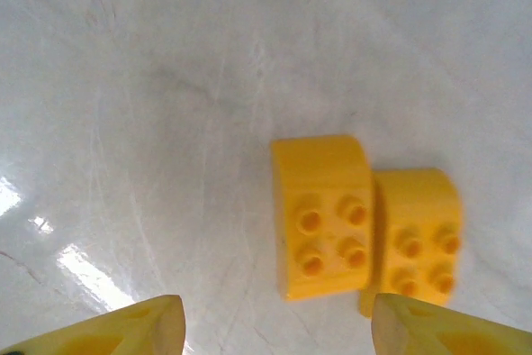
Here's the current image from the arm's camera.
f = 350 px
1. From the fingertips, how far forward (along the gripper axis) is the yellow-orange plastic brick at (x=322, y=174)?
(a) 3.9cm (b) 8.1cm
(a)
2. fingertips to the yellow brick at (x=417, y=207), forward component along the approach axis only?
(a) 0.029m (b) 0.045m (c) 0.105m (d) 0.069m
(b)
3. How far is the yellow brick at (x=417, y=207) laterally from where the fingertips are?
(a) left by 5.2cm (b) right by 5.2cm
(b)
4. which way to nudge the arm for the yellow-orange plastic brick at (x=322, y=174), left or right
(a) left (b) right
(b)
